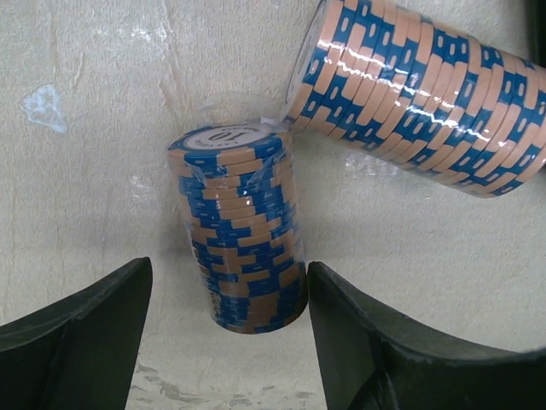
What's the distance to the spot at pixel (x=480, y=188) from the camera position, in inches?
Looks like 4.4 inches.

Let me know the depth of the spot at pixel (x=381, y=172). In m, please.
0.144 metres from the camera.

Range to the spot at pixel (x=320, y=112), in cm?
The depth is 9.7 centimetres.

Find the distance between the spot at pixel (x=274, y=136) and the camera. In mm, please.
It's roughly 108 millimetres from the lens.

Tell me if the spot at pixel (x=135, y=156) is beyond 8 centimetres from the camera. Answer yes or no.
yes

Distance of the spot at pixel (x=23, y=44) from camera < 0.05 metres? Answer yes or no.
no

